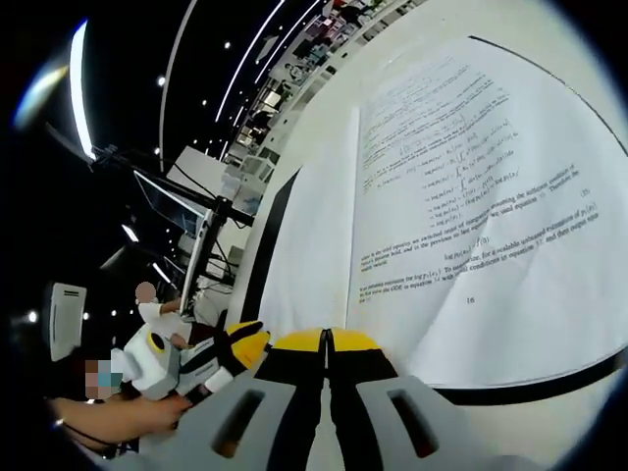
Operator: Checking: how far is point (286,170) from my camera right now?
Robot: I'd estimate 0.505 metres.
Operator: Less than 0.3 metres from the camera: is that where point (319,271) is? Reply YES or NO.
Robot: YES
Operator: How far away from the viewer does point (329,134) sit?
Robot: 0.330 metres.
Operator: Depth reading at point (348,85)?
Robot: Looks like 0.396 metres.
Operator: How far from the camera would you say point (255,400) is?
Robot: Its depth is about 0.050 metres.
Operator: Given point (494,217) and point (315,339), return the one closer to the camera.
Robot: Should be point (494,217).
